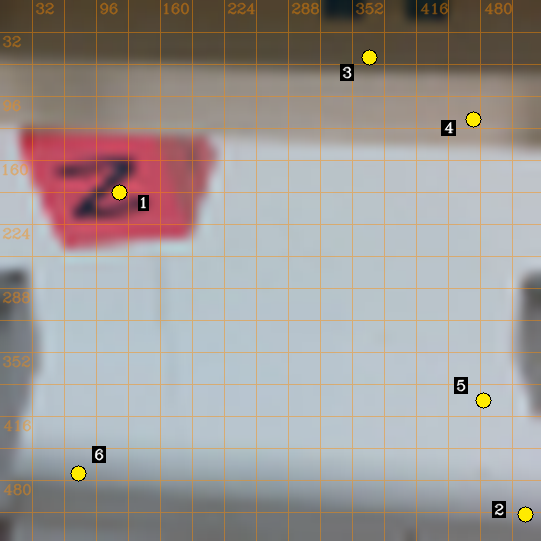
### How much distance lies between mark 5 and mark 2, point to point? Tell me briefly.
About 2.2 in apart.

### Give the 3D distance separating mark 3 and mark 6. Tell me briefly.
Around 9.1 in, point to point.

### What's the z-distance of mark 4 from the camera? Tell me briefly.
Around 8.0 in.

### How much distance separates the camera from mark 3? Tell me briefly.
8.1 in from the camera.

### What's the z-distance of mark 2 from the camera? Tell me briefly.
Somewhere near 14.6 in.

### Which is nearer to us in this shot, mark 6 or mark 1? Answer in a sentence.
Pretty sure it's mark 1.

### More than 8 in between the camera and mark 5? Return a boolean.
True

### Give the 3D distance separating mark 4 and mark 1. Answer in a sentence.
They're about 3.8 in apart.

